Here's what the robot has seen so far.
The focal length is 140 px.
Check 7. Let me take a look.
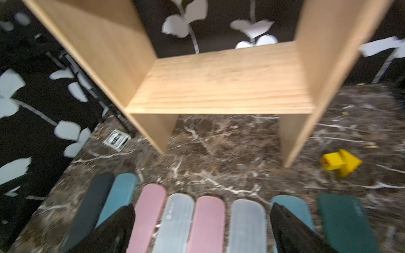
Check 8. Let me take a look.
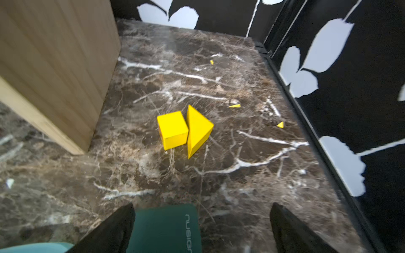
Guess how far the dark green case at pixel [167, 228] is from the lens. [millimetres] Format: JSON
{"result_mm": 115}
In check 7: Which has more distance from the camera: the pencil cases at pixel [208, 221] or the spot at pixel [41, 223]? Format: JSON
{"result": "spot at pixel [41, 223]"}
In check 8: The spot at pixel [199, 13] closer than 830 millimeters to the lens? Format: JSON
{"result": true}
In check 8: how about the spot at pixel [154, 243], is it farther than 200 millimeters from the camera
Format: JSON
{"result": false}
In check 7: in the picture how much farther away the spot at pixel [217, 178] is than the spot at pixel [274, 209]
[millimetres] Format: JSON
{"result_mm": 319}
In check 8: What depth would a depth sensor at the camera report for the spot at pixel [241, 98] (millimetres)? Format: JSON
{"result_mm": 248}
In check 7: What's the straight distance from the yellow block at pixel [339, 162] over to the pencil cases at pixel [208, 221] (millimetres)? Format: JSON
{"result_mm": 339}
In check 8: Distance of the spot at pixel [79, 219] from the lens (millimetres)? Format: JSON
{"result_mm": 126}
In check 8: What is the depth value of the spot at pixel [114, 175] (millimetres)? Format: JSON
{"result_mm": 150}
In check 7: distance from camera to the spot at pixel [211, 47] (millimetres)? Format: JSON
{"result_mm": 504}
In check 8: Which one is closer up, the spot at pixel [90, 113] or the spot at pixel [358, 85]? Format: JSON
{"result": "spot at pixel [90, 113]"}
